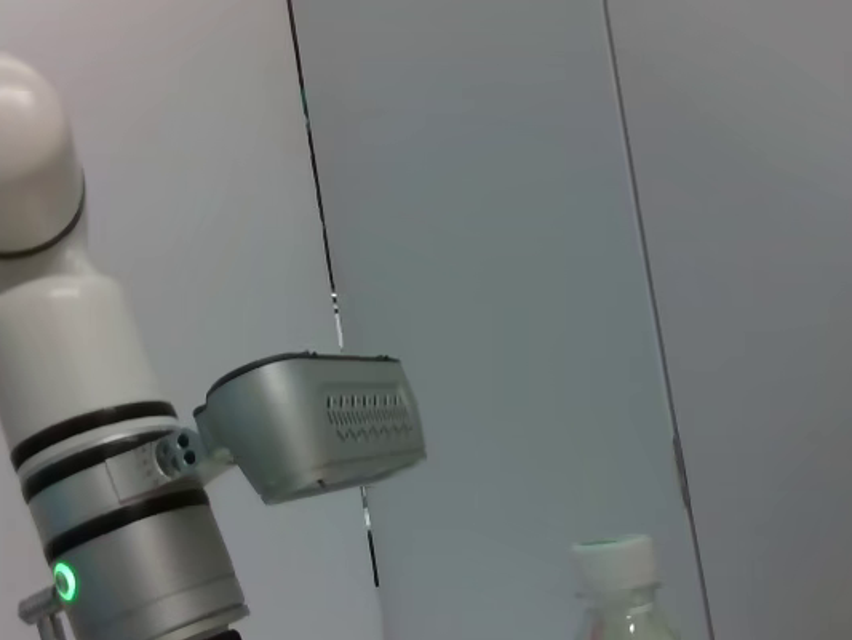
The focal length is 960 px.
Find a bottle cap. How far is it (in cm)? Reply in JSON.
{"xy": [613, 564], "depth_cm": 35.4}
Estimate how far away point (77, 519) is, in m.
0.340
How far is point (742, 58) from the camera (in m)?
0.577
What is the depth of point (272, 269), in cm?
93.3
